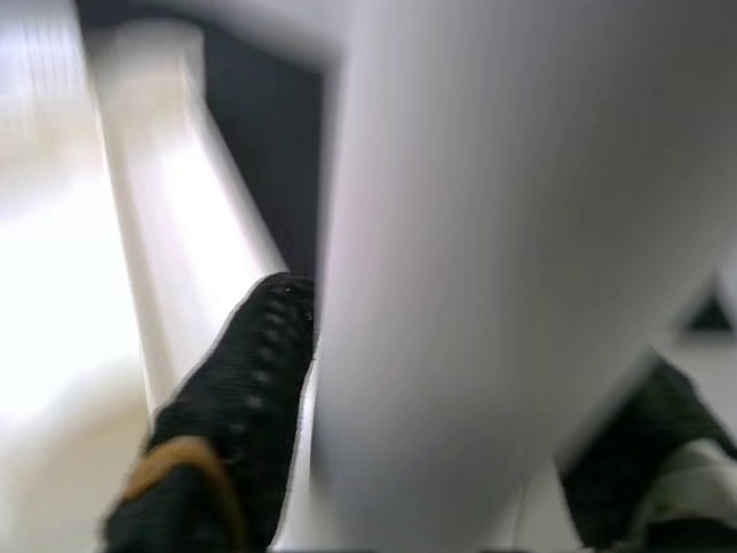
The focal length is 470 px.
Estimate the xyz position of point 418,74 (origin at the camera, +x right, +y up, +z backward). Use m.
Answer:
(0.005, 0.019, -0.044)

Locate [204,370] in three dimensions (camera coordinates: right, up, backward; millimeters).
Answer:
(-23, -13, -65)

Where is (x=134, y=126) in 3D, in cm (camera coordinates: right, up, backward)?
(-13.6, 8.7, -26.9)

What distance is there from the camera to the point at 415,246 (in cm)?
5.1

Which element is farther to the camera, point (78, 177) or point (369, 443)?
point (78, 177)

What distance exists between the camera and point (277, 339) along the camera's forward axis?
70 mm

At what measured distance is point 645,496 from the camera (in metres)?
0.061

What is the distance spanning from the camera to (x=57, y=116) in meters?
0.254

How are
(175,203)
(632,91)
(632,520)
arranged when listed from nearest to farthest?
(632,91) → (632,520) → (175,203)

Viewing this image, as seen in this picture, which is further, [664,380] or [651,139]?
[664,380]

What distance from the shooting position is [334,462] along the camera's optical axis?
0.226 feet

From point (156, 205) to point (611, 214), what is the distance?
230 millimetres

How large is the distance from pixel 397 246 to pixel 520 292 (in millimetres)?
14

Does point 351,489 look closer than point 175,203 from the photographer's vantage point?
Yes

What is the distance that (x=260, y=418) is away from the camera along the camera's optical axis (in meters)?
0.060

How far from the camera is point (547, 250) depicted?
0.155 ft

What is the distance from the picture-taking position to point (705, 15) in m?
0.036

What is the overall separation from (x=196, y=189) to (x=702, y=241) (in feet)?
0.780

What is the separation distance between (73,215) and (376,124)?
0.791ft

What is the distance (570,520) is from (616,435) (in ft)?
0.057

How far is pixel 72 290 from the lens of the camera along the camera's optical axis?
0.196 meters

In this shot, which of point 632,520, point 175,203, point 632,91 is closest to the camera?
point 632,91

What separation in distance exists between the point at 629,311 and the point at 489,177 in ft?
0.072
